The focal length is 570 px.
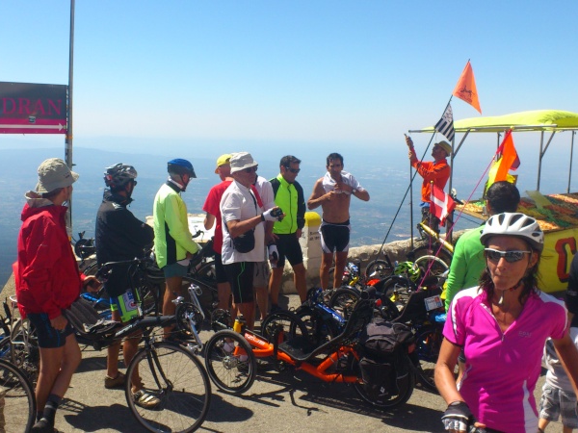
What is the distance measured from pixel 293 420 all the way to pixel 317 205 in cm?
370

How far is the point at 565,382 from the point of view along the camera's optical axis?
383 centimetres

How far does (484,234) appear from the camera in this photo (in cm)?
272

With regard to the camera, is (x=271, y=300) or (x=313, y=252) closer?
(x=271, y=300)

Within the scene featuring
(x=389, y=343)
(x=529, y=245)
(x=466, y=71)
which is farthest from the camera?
(x=466, y=71)

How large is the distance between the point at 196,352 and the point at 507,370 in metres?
3.59

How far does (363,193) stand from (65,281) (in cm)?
494

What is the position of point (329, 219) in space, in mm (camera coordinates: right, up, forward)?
(560, -47, 7818)

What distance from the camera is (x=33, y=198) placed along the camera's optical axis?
12.8 ft

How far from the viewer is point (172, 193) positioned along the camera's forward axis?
5.80m

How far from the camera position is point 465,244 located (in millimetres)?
4460

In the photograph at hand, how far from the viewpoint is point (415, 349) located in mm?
5284

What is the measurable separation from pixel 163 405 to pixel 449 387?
9.00 feet

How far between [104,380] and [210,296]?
100 inches

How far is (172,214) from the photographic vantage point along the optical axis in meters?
5.83

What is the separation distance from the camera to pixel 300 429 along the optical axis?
456cm

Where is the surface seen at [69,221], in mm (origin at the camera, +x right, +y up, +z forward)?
(-3158, -77, 8015)

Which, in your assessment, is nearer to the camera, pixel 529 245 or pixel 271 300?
pixel 529 245

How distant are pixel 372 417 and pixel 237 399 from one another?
1194 mm

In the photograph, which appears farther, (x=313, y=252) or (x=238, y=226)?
(x=313, y=252)

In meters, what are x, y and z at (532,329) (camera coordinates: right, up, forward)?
(1.10, -0.51, 2.60)

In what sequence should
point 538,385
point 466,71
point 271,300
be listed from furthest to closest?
point 466,71 → point 271,300 → point 538,385

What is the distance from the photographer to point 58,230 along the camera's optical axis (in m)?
3.82
